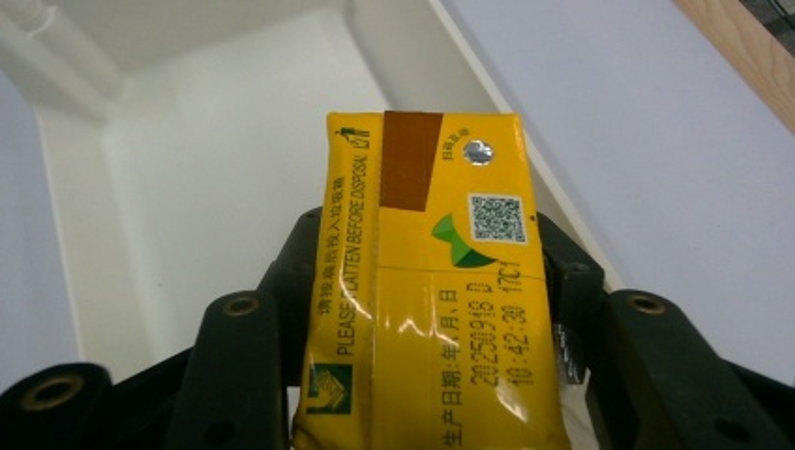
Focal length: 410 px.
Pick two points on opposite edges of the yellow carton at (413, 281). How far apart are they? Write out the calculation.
True size ≈ 4.3 cm
Edges: (315, 281), (542, 281)
Size in pixels = 542 - 315 = 227 px
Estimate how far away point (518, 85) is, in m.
0.26
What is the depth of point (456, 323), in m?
0.07
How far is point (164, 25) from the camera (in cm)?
24.3
